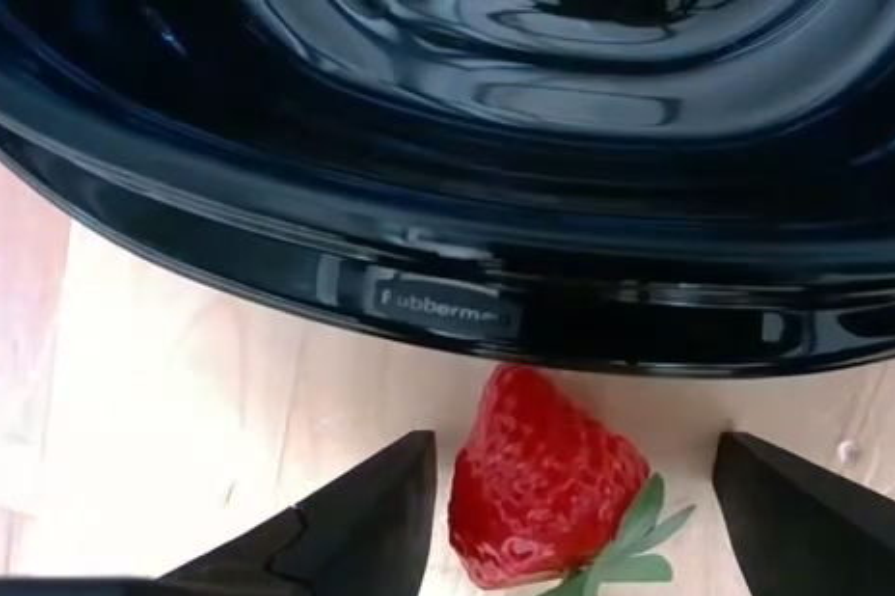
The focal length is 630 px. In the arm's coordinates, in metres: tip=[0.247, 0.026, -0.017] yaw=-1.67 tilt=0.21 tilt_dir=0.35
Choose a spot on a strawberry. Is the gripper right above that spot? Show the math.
Strawberry: pixel (537, 479)
Where the gripper would land: (564, 462)
Error right in the image ~ -0.004 m
Error up in the image ~ 0.004 m
Image right, in the arm's axes = (cos(yaw), sin(yaw)) = (cos(-1.67), sin(-1.67)) = (-0.099, -0.995)
Image up, in the arm's axes = (-sin(yaw), cos(yaw)) = (0.995, -0.099)
Move = error right * image right + error up * image up = -0.004 * (-0.099, -0.995) + 0.004 * (0.995, -0.099) = (0.004, 0.004) m
New position = tip + move = (0.247, 0.026) + (0.004, 0.004) = (0.251, 0.030) m
Distance to move = sqrt(0.004**2 + 0.004**2) = 0.006 m
Lined up (within 0.02 m)? 0.006 < 0.02, so yes
